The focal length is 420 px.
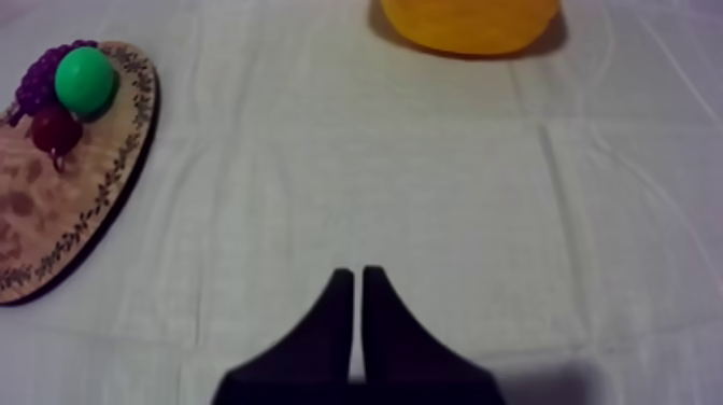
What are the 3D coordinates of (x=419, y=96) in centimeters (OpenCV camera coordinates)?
(3.5, -8.2, 31.1)

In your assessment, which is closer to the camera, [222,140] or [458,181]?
[458,181]

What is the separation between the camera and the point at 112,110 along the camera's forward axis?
1.101ft

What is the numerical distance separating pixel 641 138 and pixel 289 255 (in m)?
0.28

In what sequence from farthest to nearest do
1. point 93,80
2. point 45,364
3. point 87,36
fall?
point 87,36, point 93,80, point 45,364

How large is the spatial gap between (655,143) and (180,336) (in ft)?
1.23

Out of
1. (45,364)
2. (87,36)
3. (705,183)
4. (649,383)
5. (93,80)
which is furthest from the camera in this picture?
(87,36)

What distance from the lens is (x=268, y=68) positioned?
341 mm

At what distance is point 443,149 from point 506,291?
108mm

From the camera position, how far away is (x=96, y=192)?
0.944ft

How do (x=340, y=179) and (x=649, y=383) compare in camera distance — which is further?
(x=340, y=179)

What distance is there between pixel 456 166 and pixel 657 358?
187 mm

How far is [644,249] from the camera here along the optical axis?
0.778 feet

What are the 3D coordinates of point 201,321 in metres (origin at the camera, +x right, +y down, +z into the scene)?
(-0.108, 0.074, 0.241)

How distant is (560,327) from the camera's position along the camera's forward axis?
0.22 meters

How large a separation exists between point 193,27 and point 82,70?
131 mm

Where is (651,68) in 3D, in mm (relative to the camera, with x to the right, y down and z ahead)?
(260, -127, 313)

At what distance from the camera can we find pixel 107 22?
1.396ft

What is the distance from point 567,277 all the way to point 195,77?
34.5 cm

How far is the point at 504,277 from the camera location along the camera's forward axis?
23.9 cm

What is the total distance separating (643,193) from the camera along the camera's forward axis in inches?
10.09

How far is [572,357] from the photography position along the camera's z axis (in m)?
0.21

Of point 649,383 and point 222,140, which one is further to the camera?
point 222,140
